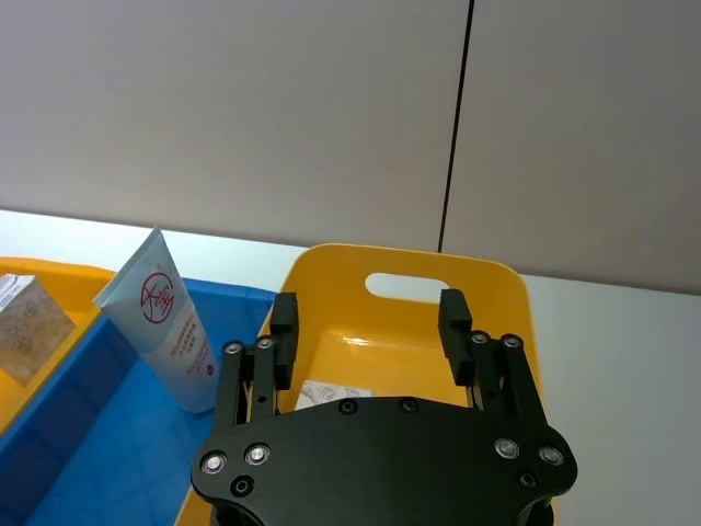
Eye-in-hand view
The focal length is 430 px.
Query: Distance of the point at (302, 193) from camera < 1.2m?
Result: Yes
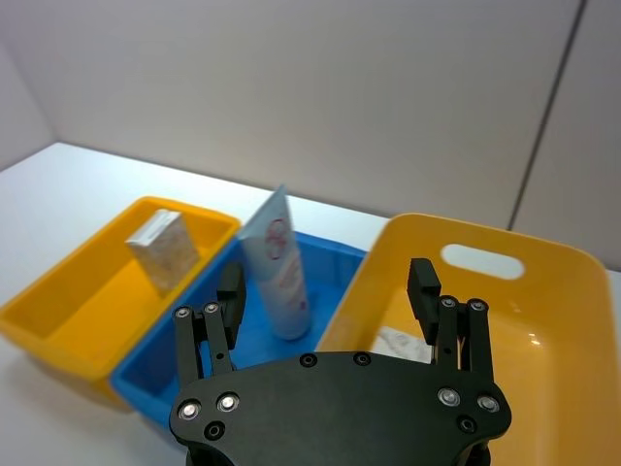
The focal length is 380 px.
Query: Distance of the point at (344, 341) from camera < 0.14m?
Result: No
